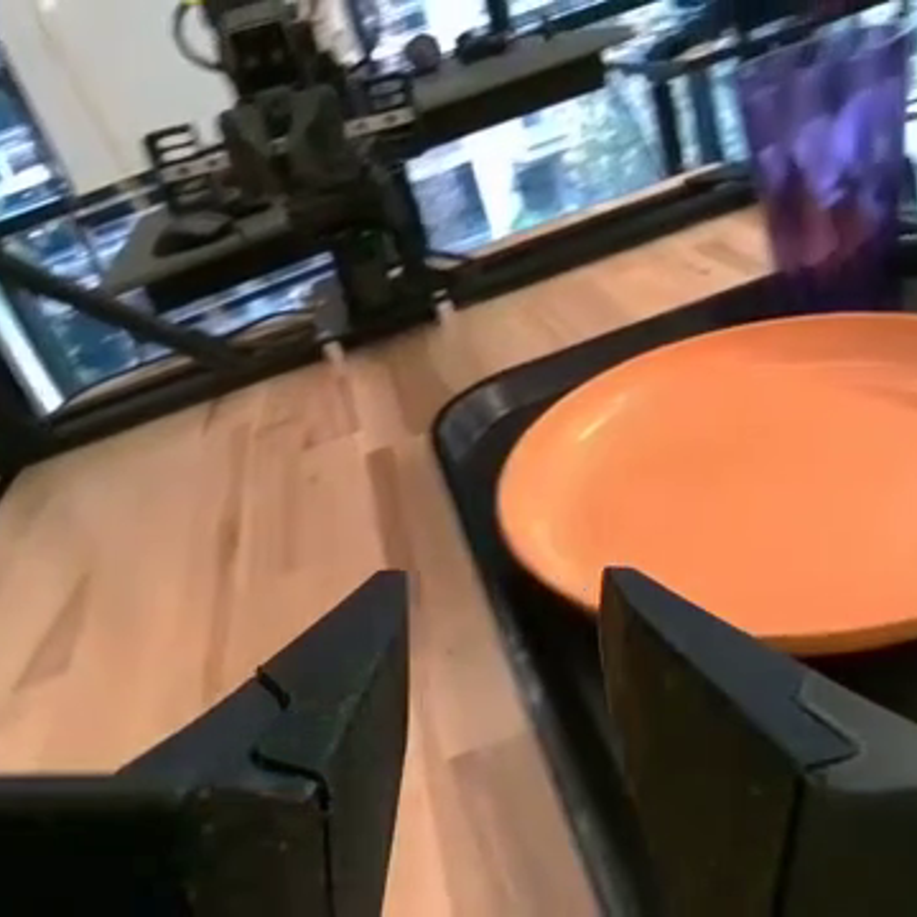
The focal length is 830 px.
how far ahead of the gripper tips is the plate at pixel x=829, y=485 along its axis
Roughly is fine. ~26 centimeters
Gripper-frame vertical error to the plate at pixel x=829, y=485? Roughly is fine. down 9 centimeters
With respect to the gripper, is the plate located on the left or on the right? right
